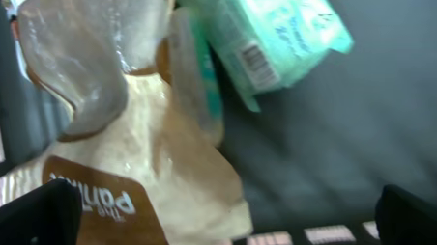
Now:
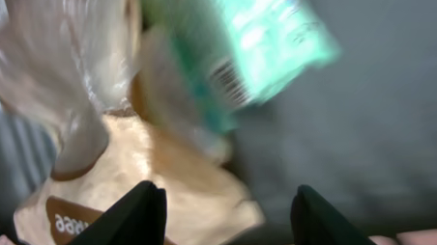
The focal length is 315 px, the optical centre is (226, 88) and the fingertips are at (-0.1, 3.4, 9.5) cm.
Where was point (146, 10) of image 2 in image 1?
out of view
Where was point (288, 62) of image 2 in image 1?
[311, 46]
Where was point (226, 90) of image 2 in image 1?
[252, 71]
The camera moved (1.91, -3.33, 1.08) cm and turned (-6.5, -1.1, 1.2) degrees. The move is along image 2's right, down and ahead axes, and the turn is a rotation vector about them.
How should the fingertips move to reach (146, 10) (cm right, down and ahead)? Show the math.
In image 1: out of view, so can't triangulate
Depth ≈ 16.7 cm
Right of the camera = (x - centre x) · depth / focal length = (146 - 226) · 16.7 / 315 = -4.2 cm
Down from the camera = (y - centre y) · depth / focal length = (10 - 88) · 16.7 / 315 = -4.1 cm
Offset = (right, down, depth) - fingertips = (-4.2, -4.1, 16.7) - (-0.1, 3.4, 9.5) = (-4.1, -7.5, 7.2) cm
Between the fingers? no
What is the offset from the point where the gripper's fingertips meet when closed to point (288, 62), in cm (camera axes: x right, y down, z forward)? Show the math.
In image 1: (311, 46)
Lens distortion: small
Without the rotation = (311, 46) rotated by (6.5, 1.1, -1.2) degrees = (318, 7)
Shift in y = 7 - 62 = -55 px
Pixels from centre = 7 - 88 = -81 px
Depth = (focal length · move down - pixels from centre · move ahead) / shift = (315 · (-3.33) - (-81) · 1.08) / (-55) = (-1048.95 - (-87.48)) / (-55) = -961.47 / (-55) = 17.5 cm
Right of the camera = (x - centre x) · depth / focal length = (288 - 226) · 17.5 / 315 = 3.4 cm
Down from the camera = (y - centre y) · depth / focal length = (62 - 88) · 17.5 / 315 = -1.4 cm
Offset = (right, down, depth) - fingertips = (3.4, -1.4, 17.5) - (-0.1, 3.4, 9.5) = (3.5, -4.8, 8.0) cm
Between the fingers? no
